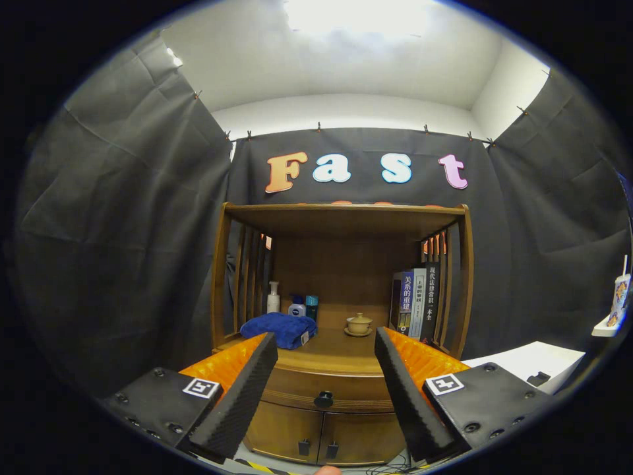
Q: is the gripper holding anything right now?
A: no, the gripper is open with nothing between its jaws.
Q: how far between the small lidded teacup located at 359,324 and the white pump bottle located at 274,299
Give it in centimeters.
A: 31.0 cm
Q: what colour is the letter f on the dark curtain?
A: the letter f is orange.
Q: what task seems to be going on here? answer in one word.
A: tidying
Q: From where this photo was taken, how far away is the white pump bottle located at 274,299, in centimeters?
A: 72.9 cm
